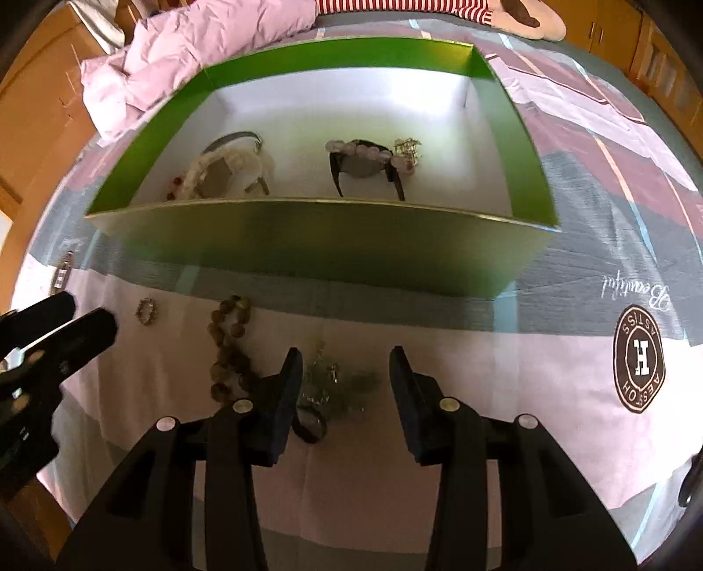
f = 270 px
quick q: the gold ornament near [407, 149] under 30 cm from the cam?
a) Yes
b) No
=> a) Yes
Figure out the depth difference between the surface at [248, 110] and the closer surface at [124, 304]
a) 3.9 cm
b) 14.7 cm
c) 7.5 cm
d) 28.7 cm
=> c) 7.5 cm
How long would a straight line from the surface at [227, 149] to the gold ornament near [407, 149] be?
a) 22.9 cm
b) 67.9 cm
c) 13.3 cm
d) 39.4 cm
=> c) 13.3 cm
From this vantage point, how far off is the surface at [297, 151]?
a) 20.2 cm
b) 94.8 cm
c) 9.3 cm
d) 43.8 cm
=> a) 20.2 cm
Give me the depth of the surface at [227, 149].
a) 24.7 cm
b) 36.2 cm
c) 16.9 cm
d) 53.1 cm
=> c) 16.9 cm
